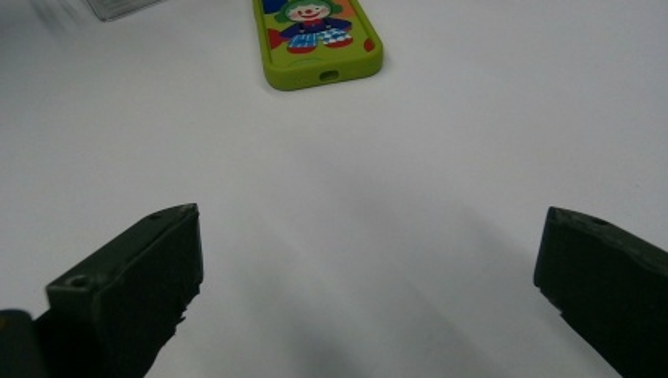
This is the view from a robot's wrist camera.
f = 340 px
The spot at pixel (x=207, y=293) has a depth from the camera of 13.6 cm.
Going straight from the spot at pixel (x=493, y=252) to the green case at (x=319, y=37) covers 16.9 cm.
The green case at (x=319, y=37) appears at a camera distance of 22.4 cm.
